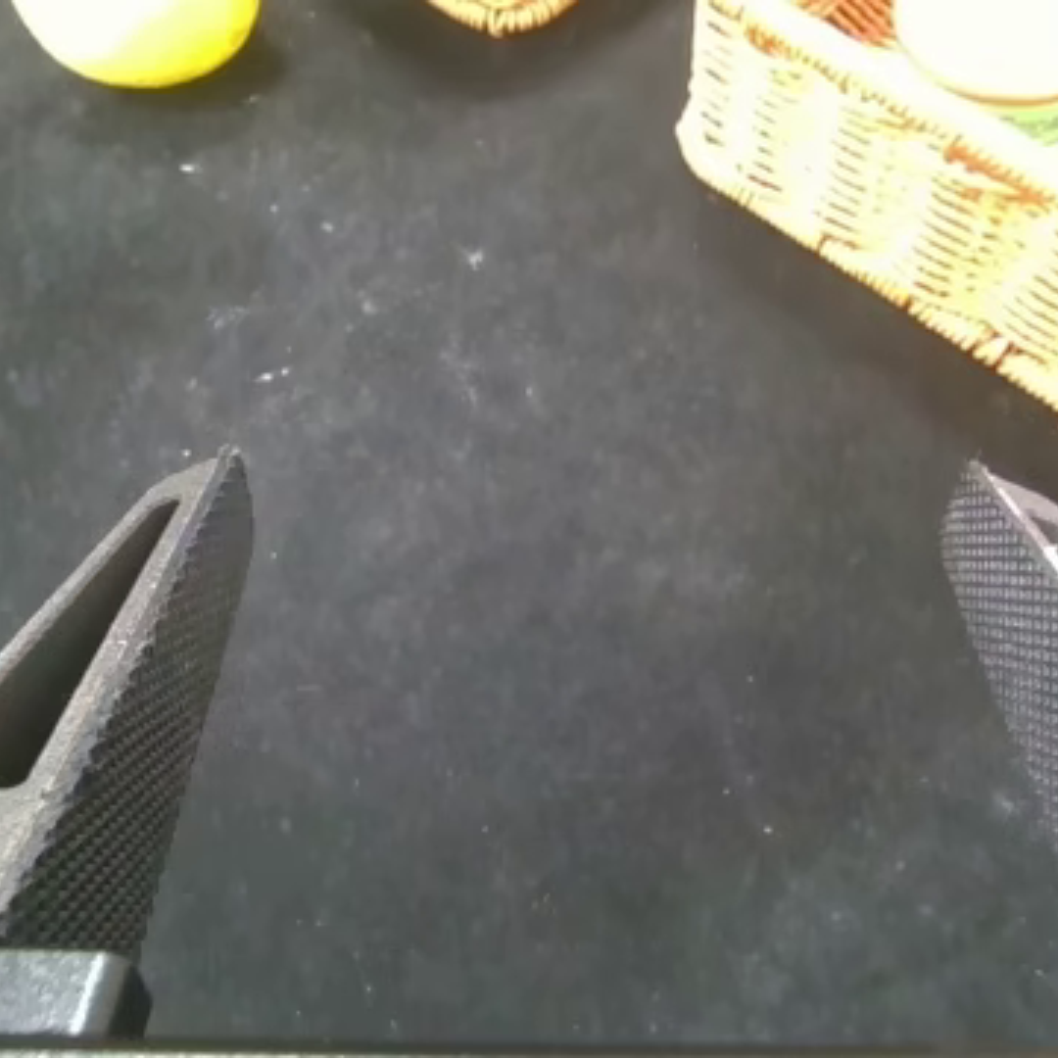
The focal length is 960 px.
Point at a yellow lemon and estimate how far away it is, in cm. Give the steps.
Pixel: (130, 42)
Edge pixels: (39, 44), (242, 44)
Apparent size = 242 - 39 = 203 px
Actual size ≈ 6.8 cm
Distance = focal length · actual size / apparent size = 960 · 6.8 / 203 = 32.2 cm
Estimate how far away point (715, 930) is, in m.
0.22
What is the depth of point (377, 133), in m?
0.33
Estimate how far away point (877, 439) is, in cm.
26.2
